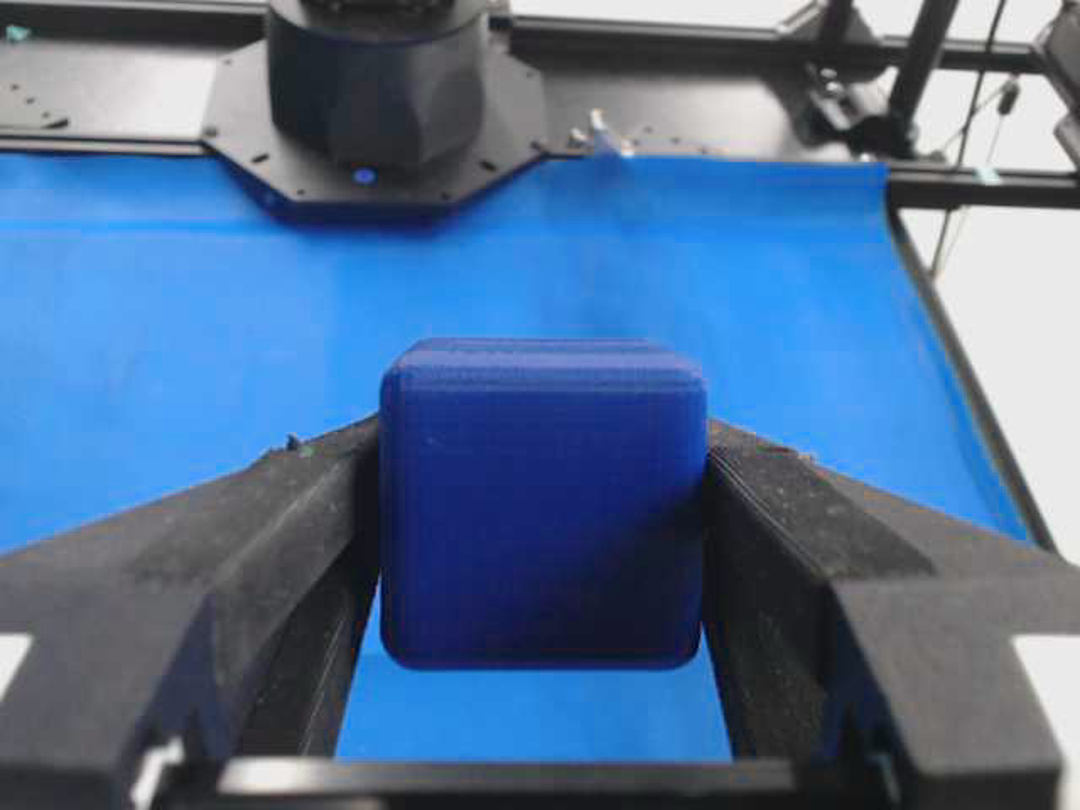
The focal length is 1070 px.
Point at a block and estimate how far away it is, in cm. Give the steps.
Pixel: (540, 507)
Edges: (378, 504), (699, 504)
Size in pixels = 699 - 378 = 321 px
Real size ≈ 4.1 cm
Distance from the camera = focal length · real size / size in pixels = 1070 · 4.1 / 321 = 13.7 cm
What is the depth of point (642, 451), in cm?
13.6
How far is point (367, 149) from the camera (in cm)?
60.1
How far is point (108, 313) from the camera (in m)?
0.54
